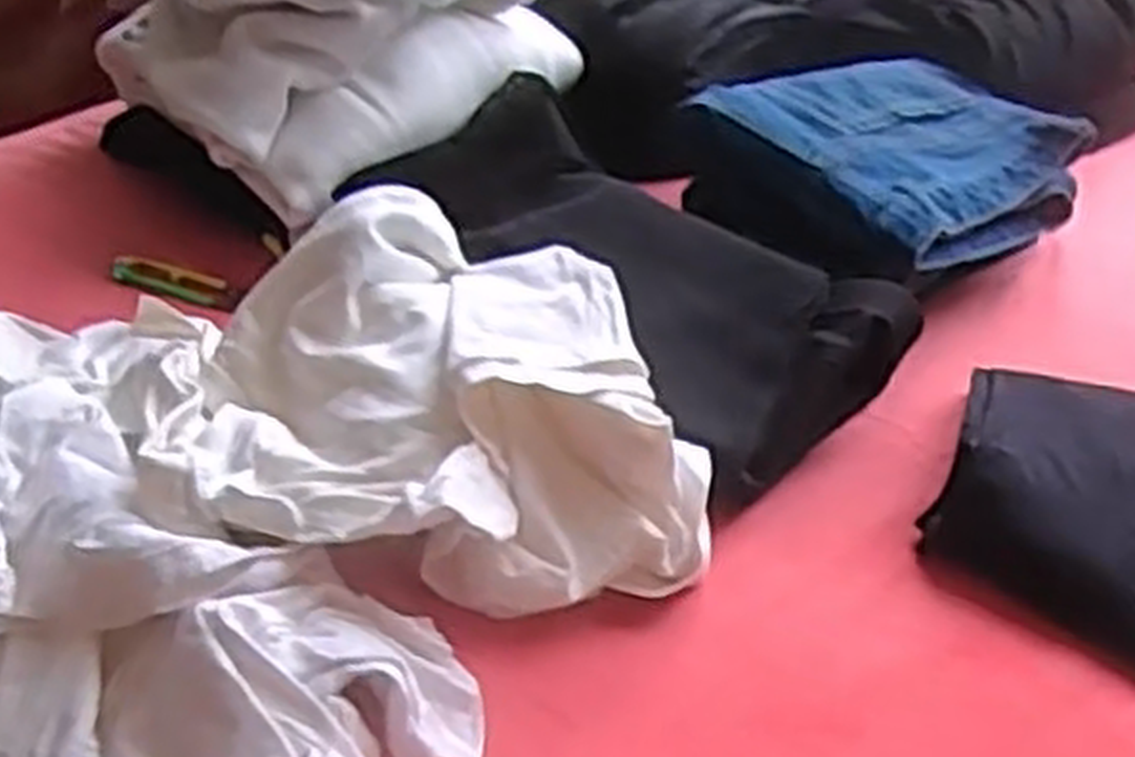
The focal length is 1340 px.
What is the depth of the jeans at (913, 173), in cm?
98.4
